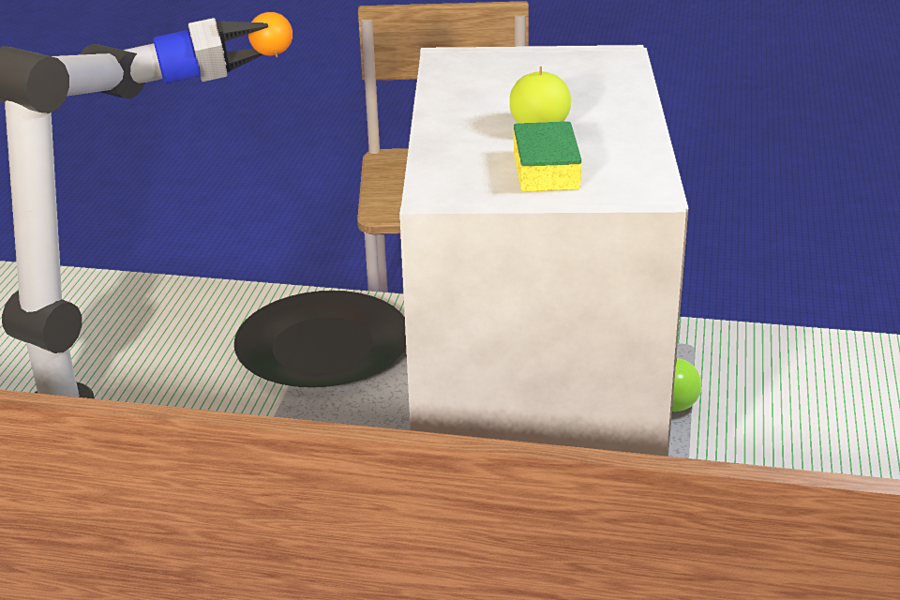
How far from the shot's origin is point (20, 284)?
1710mm

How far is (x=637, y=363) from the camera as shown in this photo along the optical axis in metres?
1.50

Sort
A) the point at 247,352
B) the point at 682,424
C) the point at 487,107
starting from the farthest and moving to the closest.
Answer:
the point at 247,352 > the point at 682,424 > the point at 487,107

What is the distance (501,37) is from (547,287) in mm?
1991

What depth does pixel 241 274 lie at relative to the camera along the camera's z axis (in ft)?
12.72

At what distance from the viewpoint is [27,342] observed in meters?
1.74

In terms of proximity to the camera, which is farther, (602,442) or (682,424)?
(682,424)

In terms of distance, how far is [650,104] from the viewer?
5.347 ft

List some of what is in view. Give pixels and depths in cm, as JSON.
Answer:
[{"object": "plate", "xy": [321, 338], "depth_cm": 198.0}]

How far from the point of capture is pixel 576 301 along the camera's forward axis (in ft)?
4.77

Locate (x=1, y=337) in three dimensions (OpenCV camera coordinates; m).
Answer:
(-0.677, 0.056, 2.014)

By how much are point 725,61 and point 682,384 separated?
3.63 m

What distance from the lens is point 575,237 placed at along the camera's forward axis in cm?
141.3

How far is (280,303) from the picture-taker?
6.702 ft

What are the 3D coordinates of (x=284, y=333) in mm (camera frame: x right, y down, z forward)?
(-247, 50, 1995)

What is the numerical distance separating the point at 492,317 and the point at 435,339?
0.231 ft

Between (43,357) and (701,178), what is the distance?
2.95 m

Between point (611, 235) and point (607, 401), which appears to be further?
point (607, 401)
